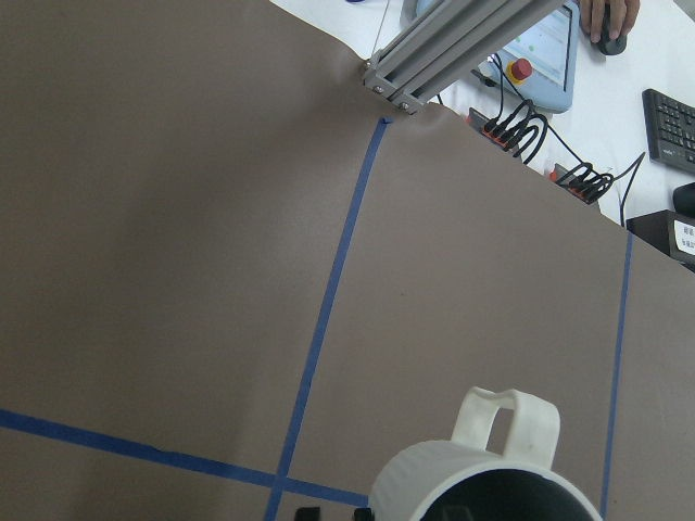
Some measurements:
### Estimate how far pixel (x=237, y=54) lies from pixel (x=405, y=119) in the physical scene. Measure in centimeters.
~17.9 centimeters

### Report the depth value at pixel (x=34, y=357). Measure in centimeters.
~33.6 centimeters

### Give the depth of pixel (x=405, y=119) relative to the camera. Measure in centimeters.
~52.4 centimeters

### Can you tell how far pixel (x=660, y=241) is from the camera? Measure in centimeters.
~80.5 centimeters

